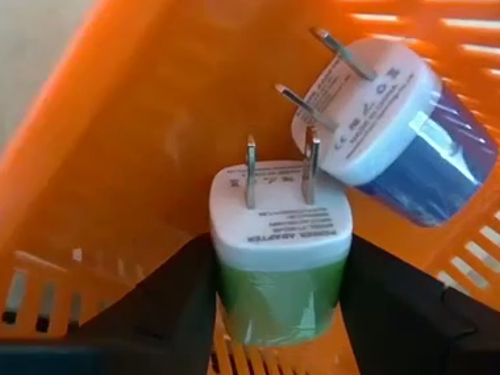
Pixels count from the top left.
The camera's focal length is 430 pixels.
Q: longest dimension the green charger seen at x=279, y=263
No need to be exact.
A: 4 cm.
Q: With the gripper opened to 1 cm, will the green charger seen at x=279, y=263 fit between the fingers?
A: No.
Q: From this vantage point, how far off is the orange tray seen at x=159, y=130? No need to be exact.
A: 10 cm.
